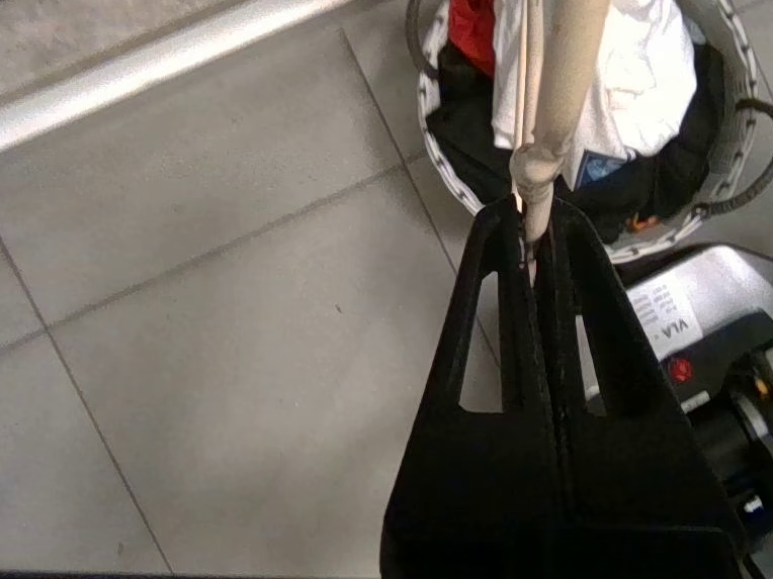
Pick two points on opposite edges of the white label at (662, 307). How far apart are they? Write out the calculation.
True span ≈ 9.5 cm
Opposite edges: (650, 280), (681, 347)
Span in pixels = √((681 - 650)² + (347 - 280)²) = 74 px
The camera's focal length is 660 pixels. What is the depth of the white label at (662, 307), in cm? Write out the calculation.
Distance from the camera = focal length × true span / span in pixels = 660 × 9.5 / 74 = 84.7 cm
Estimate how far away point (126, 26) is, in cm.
73.2
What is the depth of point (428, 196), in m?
1.042
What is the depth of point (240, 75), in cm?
101.0
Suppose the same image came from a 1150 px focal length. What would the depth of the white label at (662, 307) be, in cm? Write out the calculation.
Distance from the camera = focal length × true span / span in pixels = 1150 × 9.5 / 74 = 147.6 cm
